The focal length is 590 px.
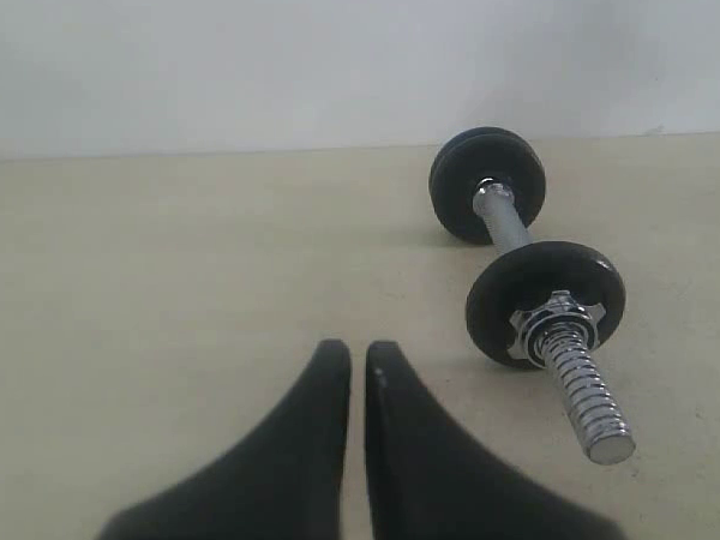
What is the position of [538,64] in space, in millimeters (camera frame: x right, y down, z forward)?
(159, -184, 521)

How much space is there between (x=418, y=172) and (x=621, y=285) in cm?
26.4

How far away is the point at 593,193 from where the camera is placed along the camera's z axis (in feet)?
1.577

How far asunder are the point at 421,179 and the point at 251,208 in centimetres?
14.8

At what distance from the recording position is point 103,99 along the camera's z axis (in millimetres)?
521

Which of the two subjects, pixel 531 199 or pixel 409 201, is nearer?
pixel 531 199

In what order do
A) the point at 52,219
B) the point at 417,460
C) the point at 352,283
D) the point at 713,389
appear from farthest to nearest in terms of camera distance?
the point at 52,219 → the point at 352,283 → the point at 713,389 → the point at 417,460

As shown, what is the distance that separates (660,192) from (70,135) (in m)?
0.515

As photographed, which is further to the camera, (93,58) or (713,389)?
(93,58)

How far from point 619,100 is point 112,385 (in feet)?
1.599

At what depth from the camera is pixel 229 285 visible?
393 mm

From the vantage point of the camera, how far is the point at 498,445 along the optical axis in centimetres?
28.2

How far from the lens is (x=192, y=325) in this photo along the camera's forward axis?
36.1cm

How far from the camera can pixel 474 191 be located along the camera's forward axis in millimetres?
397

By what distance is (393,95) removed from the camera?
0.530m

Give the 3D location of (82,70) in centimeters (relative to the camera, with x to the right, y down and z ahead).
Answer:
(-23.7, -17.1, 50.6)

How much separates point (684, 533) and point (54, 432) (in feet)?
0.947

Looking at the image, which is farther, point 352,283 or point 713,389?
point 352,283

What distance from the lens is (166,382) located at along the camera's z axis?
32.4cm

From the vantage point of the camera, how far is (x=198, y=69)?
1.668ft

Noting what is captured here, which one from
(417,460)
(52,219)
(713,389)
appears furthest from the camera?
(52,219)

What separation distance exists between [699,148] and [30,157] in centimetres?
62.0

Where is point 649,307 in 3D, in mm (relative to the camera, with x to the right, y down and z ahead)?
(179, 23, 368)
